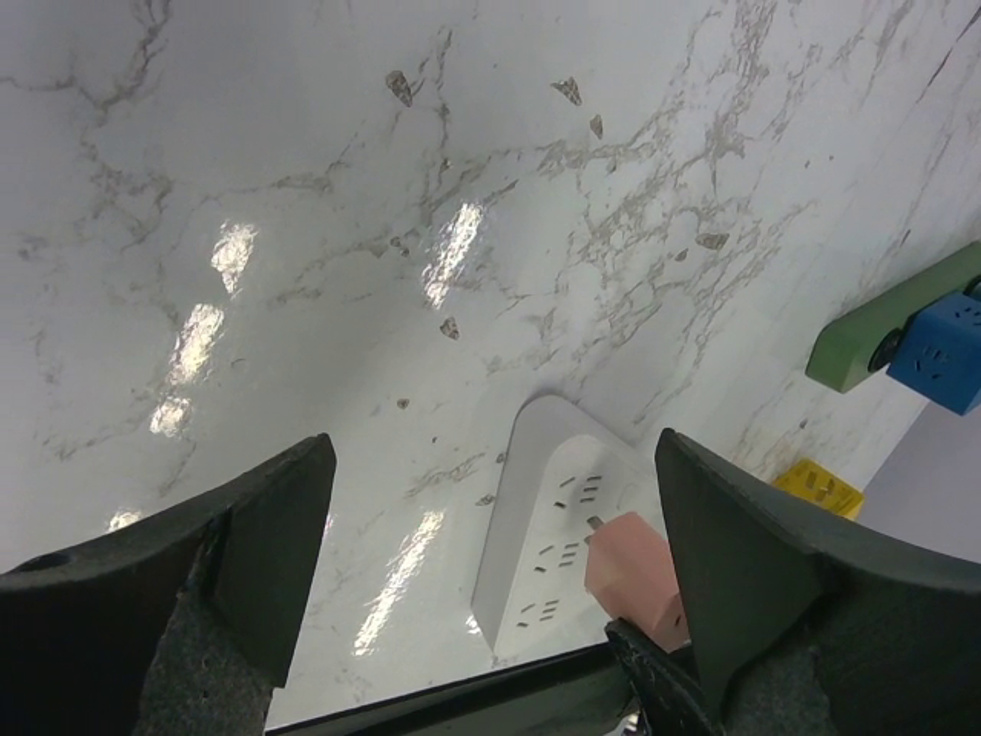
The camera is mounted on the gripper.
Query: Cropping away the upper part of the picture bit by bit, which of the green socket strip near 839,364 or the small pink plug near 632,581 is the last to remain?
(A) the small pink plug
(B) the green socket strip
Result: A
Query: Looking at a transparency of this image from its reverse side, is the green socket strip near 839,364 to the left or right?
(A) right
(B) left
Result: B
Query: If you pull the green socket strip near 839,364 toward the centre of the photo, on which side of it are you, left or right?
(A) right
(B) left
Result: B
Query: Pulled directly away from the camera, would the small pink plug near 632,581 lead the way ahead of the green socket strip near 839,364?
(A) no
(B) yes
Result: A
